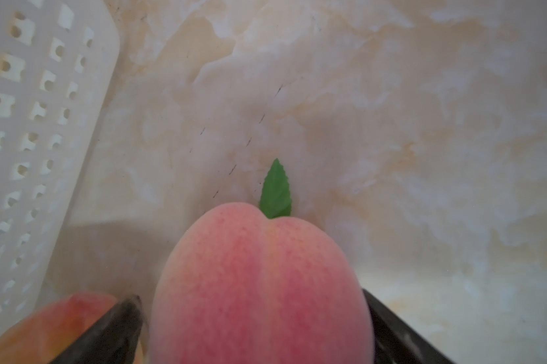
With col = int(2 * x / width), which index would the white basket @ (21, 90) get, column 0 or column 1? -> Column 0
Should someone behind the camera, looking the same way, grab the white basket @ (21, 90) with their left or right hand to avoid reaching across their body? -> Left
